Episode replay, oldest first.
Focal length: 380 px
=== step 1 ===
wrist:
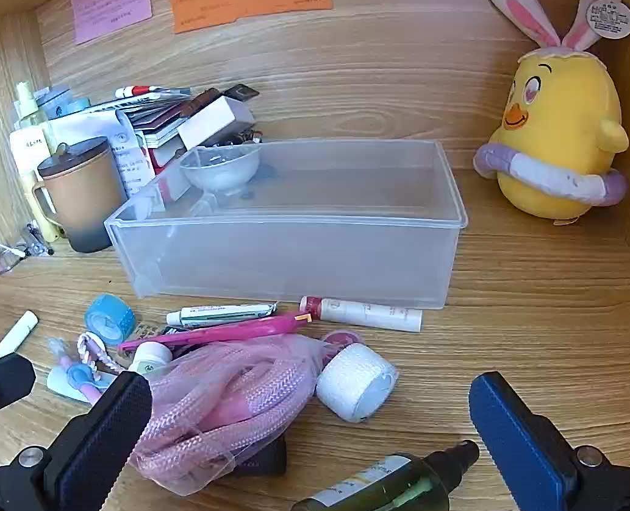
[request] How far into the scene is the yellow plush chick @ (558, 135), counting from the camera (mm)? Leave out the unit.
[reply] 263
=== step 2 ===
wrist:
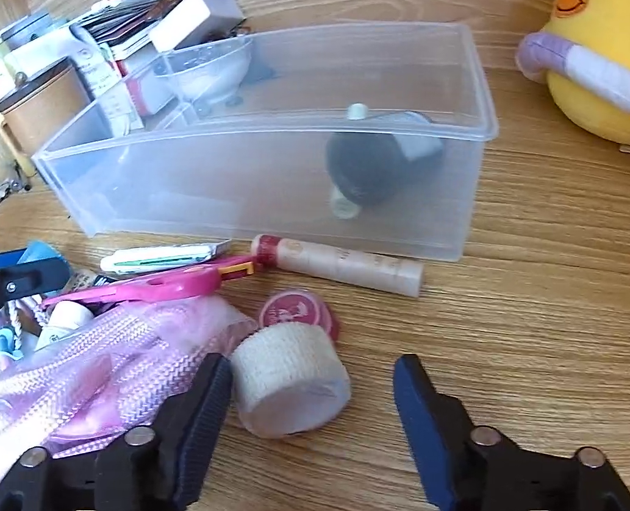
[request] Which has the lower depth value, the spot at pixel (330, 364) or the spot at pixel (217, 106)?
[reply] spot at pixel (330, 364)
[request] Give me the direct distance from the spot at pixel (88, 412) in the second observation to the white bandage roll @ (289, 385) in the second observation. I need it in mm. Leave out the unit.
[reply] 68
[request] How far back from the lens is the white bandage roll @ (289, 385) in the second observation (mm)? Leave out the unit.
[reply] 104
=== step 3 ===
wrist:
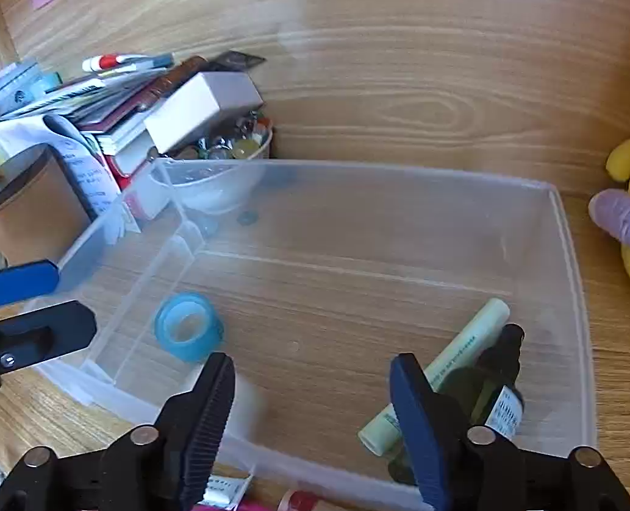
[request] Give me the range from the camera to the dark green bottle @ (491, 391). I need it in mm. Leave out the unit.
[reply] 134
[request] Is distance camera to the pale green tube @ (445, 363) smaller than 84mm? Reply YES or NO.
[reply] NO
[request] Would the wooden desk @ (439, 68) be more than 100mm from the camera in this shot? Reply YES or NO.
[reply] YES
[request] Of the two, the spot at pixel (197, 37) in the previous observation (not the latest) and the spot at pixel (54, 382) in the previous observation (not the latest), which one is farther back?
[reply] spot at pixel (197, 37) in the previous observation (not the latest)
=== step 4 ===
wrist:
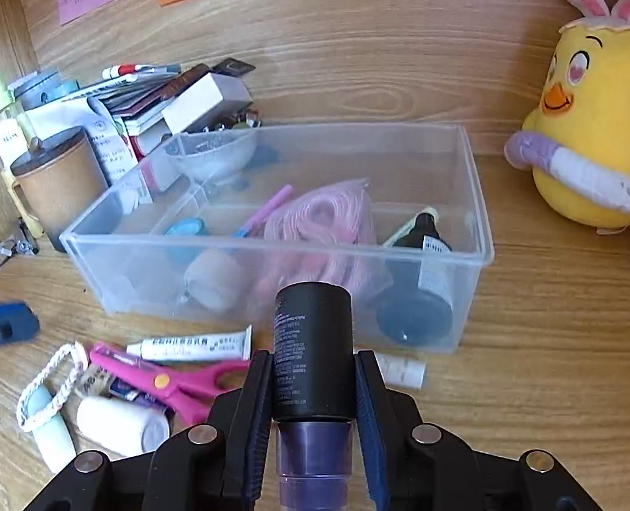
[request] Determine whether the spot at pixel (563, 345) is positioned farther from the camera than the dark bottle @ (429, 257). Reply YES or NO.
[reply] YES
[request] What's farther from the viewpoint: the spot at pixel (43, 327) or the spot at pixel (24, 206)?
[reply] spot at pixel (24, 206)
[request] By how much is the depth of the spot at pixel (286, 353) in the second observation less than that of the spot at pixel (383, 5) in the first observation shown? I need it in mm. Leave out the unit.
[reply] 248
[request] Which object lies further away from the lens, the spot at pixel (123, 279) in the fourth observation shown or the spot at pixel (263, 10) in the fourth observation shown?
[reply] spot at pixel (263, 10) in the fourth observation shown
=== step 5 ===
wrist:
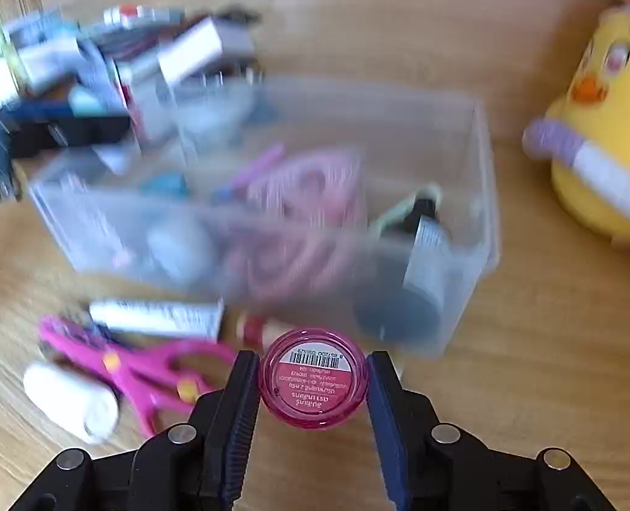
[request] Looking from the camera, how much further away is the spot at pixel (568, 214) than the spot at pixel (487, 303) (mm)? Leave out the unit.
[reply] 51
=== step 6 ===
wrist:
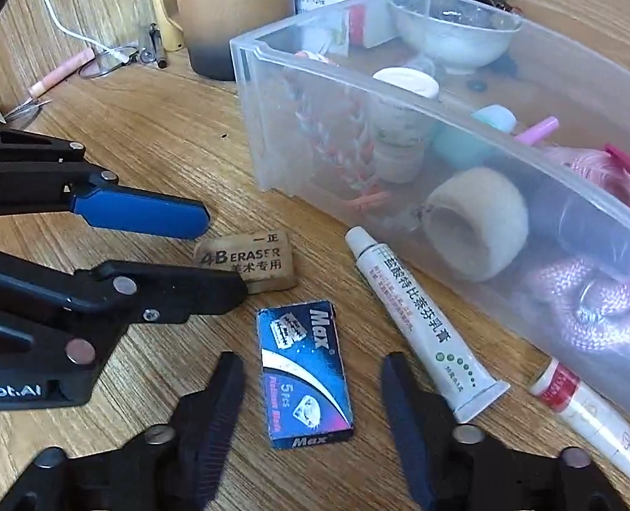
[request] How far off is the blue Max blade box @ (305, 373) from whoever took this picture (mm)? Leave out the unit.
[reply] 118
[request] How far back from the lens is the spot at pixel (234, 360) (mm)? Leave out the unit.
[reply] 104
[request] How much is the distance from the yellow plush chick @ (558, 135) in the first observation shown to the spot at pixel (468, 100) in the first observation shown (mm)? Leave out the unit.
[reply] 164
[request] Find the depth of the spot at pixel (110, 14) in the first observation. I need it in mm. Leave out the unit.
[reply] 397
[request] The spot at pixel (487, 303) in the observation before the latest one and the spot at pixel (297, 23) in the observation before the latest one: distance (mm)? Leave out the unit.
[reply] 310
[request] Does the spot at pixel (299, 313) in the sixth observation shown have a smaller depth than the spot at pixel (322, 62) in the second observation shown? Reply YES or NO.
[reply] YES
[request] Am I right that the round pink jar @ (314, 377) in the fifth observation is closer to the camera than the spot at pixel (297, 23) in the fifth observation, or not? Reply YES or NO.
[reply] YES
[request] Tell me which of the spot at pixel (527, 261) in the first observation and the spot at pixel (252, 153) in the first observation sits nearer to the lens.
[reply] spot at pixel (527, 261) in the first observation
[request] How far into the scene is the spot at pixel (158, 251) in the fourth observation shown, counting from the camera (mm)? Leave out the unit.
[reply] 195
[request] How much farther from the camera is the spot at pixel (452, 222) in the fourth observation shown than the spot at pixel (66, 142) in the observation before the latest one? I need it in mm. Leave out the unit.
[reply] 155
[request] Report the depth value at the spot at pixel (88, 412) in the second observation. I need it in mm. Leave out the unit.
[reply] 98
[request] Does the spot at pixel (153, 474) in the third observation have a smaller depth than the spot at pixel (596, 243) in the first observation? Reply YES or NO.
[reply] YES
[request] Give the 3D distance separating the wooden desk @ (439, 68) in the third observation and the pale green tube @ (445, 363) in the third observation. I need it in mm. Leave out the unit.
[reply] 210
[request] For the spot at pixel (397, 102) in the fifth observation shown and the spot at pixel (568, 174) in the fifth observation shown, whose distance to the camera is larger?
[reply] spot at pixel (397, 102) in the fifth observation shown
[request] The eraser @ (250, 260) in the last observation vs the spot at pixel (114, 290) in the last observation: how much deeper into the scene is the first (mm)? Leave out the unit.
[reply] 56
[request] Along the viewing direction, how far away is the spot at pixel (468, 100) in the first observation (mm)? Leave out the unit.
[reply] 402
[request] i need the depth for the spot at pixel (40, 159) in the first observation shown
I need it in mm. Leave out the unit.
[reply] 356
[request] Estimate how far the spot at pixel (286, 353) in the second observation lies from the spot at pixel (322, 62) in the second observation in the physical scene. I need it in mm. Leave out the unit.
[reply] 229
